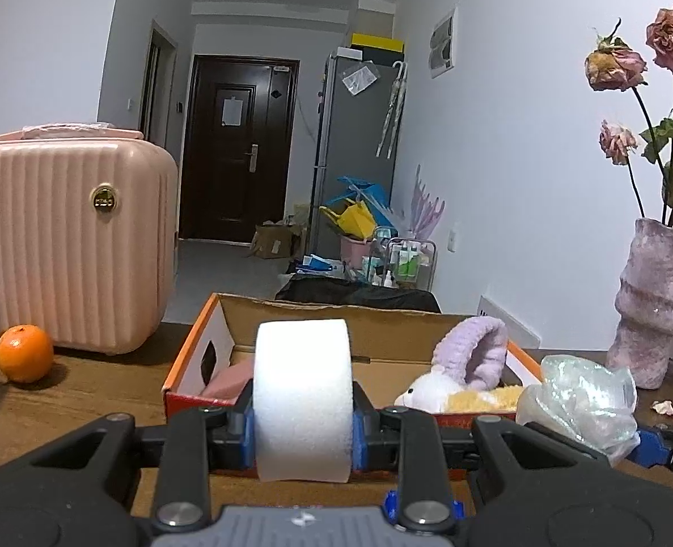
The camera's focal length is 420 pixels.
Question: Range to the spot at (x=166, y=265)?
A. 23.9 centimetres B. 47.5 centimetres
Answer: B

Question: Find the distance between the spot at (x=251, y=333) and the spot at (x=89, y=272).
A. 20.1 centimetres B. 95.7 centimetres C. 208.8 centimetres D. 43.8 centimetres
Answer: A

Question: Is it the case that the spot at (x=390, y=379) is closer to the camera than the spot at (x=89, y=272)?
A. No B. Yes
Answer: A

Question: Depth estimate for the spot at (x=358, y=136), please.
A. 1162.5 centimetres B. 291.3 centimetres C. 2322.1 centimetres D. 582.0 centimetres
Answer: B

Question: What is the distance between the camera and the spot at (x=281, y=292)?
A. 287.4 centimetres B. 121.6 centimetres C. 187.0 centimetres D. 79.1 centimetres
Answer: B

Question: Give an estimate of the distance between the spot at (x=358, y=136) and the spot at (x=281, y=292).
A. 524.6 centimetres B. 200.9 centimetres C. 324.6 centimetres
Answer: B

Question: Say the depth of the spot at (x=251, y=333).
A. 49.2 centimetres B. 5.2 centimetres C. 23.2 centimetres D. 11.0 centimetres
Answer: A

